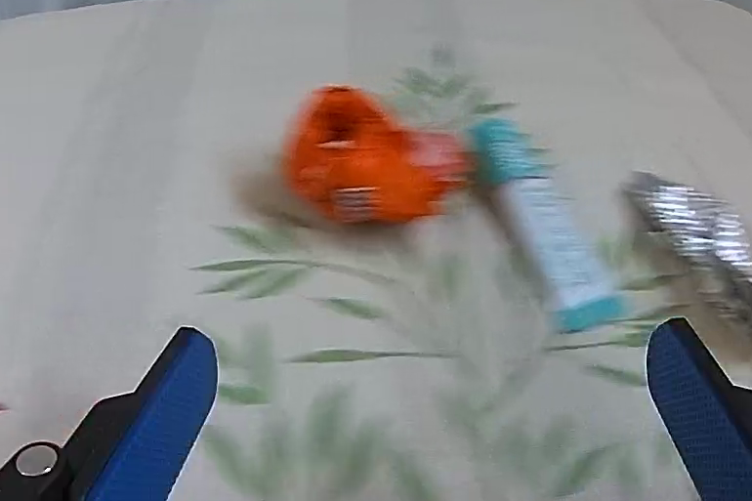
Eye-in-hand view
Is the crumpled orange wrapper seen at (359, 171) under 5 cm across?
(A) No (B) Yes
B

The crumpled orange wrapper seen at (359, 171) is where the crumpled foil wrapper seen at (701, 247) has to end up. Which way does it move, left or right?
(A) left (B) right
A

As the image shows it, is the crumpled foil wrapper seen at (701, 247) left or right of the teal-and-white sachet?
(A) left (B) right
B

